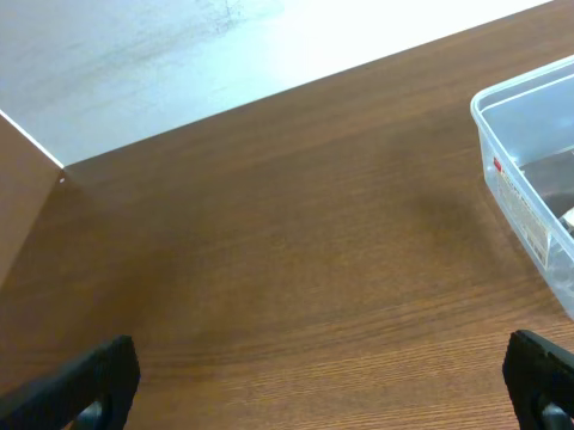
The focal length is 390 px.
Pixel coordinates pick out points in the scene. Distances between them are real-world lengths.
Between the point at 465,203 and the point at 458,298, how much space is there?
100mm

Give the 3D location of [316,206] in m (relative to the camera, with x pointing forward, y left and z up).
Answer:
(0.438, -0.034, 0.010)

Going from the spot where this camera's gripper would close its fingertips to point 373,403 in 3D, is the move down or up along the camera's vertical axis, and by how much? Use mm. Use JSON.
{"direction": "down", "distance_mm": 111}

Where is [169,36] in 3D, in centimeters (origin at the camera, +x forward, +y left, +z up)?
(55.0, 16.1, 24.6)

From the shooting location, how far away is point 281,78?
0.59 metres

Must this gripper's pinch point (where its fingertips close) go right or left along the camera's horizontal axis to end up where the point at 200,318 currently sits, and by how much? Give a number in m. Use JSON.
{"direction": "left", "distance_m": 0.096}

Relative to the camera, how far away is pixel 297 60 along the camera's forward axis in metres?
0.57

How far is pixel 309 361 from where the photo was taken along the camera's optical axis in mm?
334

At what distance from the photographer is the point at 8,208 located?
2.037 ft

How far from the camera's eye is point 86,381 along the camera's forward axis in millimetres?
80

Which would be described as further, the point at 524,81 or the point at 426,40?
the point at 426,40

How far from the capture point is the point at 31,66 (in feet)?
1.93

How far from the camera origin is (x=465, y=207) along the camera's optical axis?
361 millimetres

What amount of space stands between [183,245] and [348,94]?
29.9 cm

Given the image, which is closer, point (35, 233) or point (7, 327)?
point (7, 327)

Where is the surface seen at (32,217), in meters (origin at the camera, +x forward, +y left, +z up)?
(0.653, 0.402, -0.005)

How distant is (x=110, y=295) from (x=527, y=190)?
452 millimetres

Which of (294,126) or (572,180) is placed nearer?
(572,180)

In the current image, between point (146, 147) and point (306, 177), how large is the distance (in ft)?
1.06

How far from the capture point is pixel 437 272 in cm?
33.4

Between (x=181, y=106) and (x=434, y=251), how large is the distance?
46.2 cm

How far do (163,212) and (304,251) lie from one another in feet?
0.75

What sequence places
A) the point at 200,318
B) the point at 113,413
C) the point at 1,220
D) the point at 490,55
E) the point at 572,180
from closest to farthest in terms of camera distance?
the point at 113,413
the point at 572,180
the point at 200,318
the point at 490,55
the point at 1,220

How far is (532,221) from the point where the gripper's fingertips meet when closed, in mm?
230

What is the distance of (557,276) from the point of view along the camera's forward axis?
25.3 cm

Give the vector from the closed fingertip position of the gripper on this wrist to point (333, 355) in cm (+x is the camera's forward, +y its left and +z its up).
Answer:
(23.4, -3.1, -8.6)

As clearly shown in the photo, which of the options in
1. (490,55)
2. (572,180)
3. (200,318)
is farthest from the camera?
(490,55)
